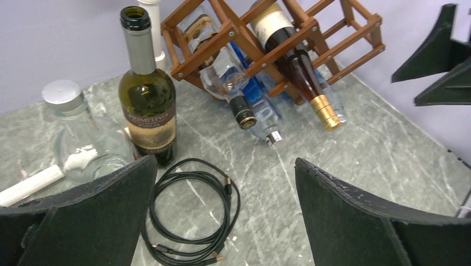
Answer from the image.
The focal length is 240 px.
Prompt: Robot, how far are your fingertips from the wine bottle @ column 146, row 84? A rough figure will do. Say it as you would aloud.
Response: One hundred ninety-four millimetres.

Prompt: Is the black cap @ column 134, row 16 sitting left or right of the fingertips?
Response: Left.

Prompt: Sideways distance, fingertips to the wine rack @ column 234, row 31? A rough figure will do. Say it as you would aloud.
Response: Three millimetres right.

